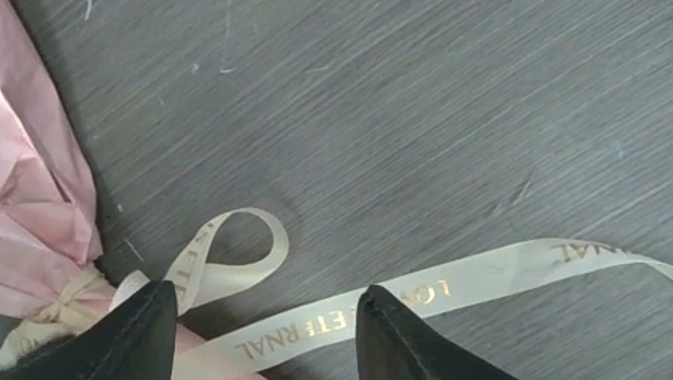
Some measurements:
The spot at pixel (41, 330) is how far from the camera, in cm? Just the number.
31.4
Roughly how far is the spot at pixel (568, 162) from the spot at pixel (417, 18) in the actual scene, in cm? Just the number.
10.1
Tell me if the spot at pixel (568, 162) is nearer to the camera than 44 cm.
yes
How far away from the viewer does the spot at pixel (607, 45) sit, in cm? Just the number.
32.2
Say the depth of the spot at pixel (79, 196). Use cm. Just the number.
32.6
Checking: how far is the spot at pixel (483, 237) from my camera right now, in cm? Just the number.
32.8
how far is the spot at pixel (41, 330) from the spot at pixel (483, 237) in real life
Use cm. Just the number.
22.6
